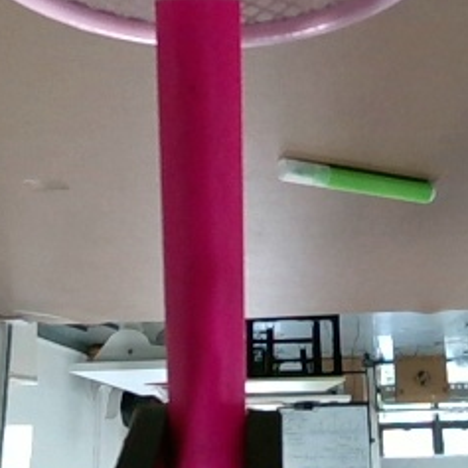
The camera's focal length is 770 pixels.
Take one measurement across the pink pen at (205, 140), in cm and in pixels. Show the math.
True size ≈ 1.4 cm
Edges: (160, 141), (241, 140)
Size in pixels = √((241 − 160)² + (141 − 140)²) = 81 px
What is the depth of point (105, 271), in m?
0.857
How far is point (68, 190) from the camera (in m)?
0.571
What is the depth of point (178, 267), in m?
0.136
